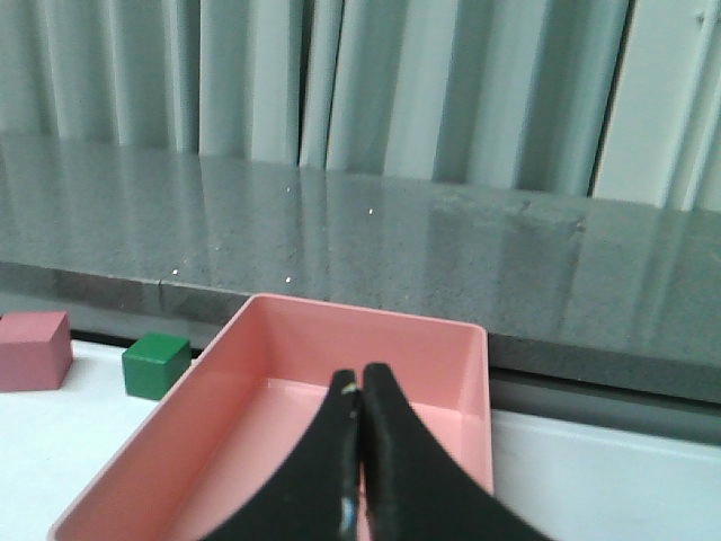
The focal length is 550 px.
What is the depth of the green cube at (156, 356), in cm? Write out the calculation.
Real size ≈ 6.5 cm
Edges: (149, 398), (160, 334)
Size in the image = sqrt((160 - 149)^2 + (398 - 334)^2) = 65 px
Depth = focal length * real size / size in the image = 550 * 6.5 / 65 = 55.0 cm
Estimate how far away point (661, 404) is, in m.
0.556
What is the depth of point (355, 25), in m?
1.058
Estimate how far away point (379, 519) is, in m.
0.076
